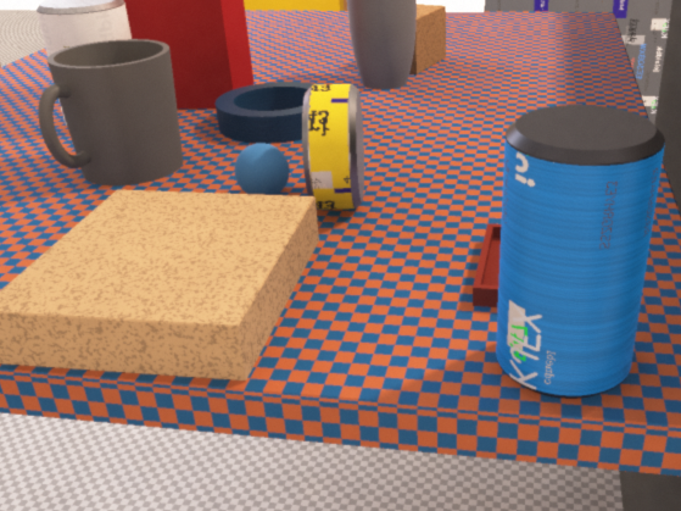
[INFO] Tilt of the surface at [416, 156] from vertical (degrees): 90 degrees
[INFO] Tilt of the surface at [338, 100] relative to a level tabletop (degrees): 24 degrees
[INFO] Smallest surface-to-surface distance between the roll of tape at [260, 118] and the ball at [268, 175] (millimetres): 95 mm
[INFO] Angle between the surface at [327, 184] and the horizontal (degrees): 75 degrees
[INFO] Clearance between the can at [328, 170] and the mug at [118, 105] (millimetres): 122 mm
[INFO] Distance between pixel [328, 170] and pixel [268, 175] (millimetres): 66 mm
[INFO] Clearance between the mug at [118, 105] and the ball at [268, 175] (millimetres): 75 mm
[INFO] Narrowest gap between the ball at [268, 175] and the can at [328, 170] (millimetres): 19 mm
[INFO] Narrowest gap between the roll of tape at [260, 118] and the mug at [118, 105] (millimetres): 51 mm
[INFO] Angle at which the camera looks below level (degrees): 28 degrees
